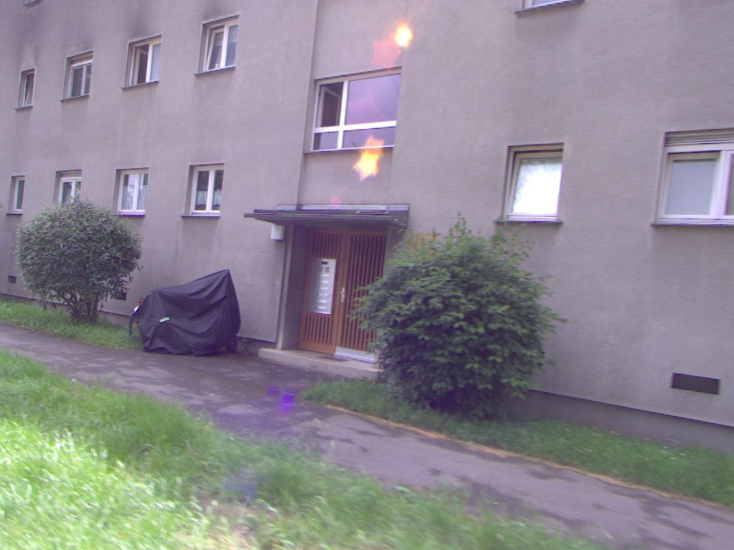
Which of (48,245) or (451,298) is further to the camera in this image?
(48,245)

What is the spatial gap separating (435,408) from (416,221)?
2.98 meters

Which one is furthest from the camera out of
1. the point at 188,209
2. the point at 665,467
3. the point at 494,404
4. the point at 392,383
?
the point at 188,209

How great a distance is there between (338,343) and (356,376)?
124 cm

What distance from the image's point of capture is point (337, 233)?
10.4m

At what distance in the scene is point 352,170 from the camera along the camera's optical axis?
983 cm

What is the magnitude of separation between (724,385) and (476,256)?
316 cm

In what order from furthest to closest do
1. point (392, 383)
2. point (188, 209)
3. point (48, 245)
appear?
point (188, 209) > point (48, 245) > point (392, 383)

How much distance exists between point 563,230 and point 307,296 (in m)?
4.51

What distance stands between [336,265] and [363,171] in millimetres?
1590

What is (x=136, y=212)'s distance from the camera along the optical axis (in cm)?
1275

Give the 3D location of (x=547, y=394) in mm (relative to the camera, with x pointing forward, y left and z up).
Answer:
(7852, -2289, -1476)

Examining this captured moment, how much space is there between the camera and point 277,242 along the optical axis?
10350 mm

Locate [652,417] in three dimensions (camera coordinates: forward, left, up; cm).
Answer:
(733, -332, -162)

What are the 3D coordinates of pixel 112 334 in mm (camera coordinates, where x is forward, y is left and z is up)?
(9403, 4201, -937)

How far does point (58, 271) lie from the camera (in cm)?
983

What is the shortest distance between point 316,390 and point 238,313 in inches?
127

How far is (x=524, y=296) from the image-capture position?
260 inches

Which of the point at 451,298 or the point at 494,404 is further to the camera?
the point at 494,404

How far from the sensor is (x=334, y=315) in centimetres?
1025

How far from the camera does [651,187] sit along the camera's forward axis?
752cm

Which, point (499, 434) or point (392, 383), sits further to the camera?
point (392, 383)

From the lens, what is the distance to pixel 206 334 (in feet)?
30.5
